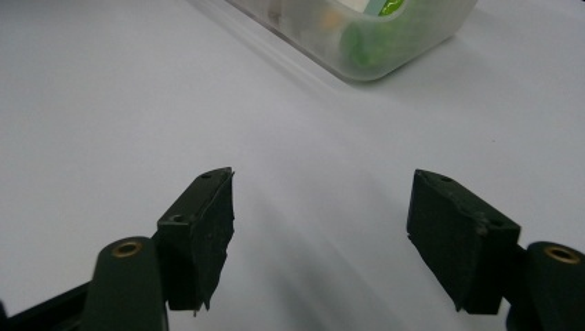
(1) What's the distance from my viewpoint to the tray seen at 385,42? Use centimeters.
Solution: 17.3 cm
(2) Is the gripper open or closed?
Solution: Open
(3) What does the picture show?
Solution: Two dark gripper fingers are over a plain white surface, with part of a translucent plastic container holding some colourful items at the top.
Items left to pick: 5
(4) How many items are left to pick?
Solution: 5 items
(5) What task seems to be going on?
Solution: Possibly picking items from a container
(6) Would you say pixel 40,29 is behind pixel 290,215, depth-wise, from the camera's view?
Solution: yes
(7) Is pixel 50,151 out past 30 cm from the camera?
Solution: no
